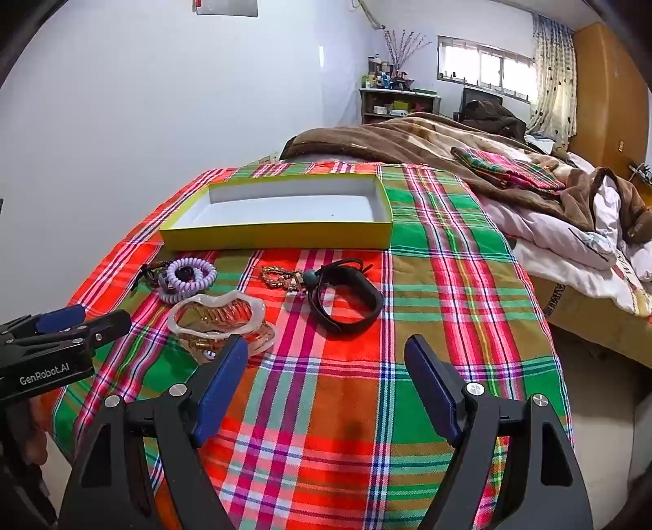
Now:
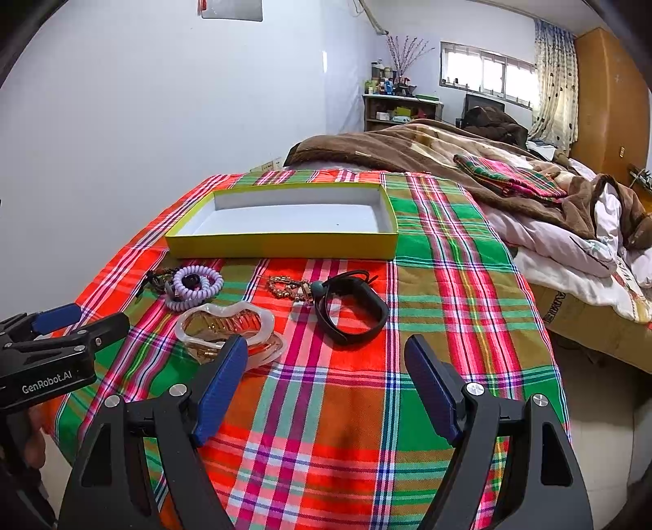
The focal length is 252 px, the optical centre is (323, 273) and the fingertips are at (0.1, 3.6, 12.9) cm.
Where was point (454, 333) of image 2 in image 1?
[451, 323]
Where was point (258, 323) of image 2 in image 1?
[249, 312]
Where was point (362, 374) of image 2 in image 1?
[356, 364]
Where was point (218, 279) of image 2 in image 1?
[211, 270]
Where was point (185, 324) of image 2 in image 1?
[177, 315]
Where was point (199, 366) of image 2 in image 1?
[195, 363]
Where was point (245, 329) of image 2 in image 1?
[237, 319]
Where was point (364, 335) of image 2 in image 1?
[358, 324]
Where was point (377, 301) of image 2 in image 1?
[371, 290]
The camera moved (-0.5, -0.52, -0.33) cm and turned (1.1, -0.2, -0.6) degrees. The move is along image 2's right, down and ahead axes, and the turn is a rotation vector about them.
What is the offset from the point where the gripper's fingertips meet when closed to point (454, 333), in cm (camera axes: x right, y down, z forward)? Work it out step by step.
In image 1: (451, 323)
Lens distortion: too large to triangulate
Estimated depth ≈ 18.9 cm
Right of the camera ≈ 11.1 cm
Down from the camera ≈ 5.1 cm
Offset = (right, down, depth) - fingertips = (11.1, 5.1, 18.9) - (0.1, 3.6, 12.9) = (11.0, 1.5, 6.0) cm
Between the fingers? no
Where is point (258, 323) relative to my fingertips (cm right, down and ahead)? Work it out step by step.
In image 1: (249, 312)
Lens distortion: small
With the camera's turn undone = (249, 312) rotated by (-1.1, 0.2, 0.6) degrees = (249, 316)
Disparity in x = 249 - 258 = -9 px, too small to triangulate
Estimated depth ≈ 17.3 cm
Right of the camera ≈ -4.7 cm
Down from the camera ≈ 3.5 cm
Offset = (right, down, depth) - fingertips = (-4.7, 3.5, 17.3) - (0.1, 3.6, 12.9) = (-4.8, -0.1, 4.4) cm
Between the fingers? no
